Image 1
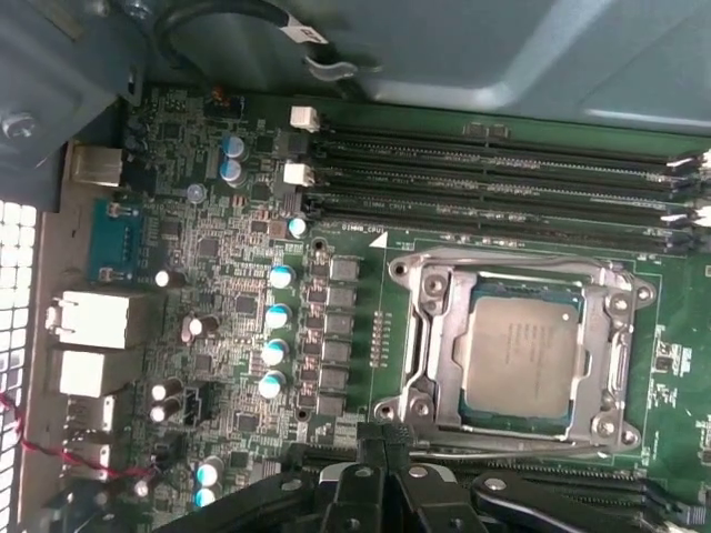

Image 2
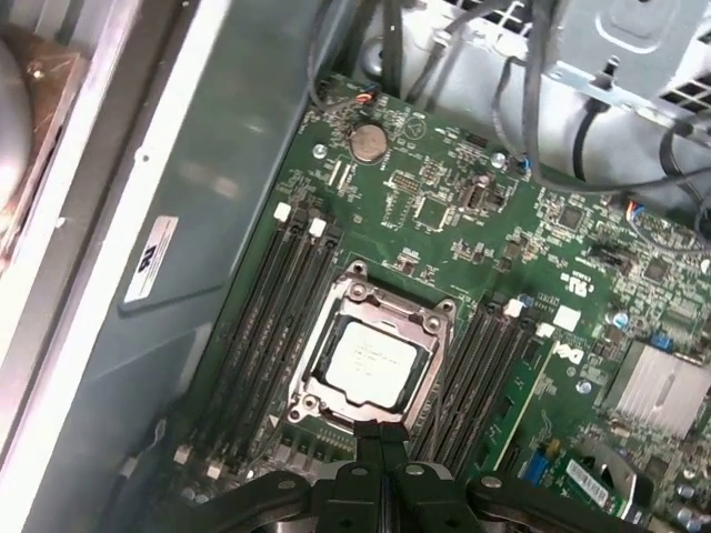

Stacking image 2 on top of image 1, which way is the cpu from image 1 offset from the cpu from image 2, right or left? right
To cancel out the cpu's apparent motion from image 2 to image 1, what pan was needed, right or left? right
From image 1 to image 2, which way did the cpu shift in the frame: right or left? left
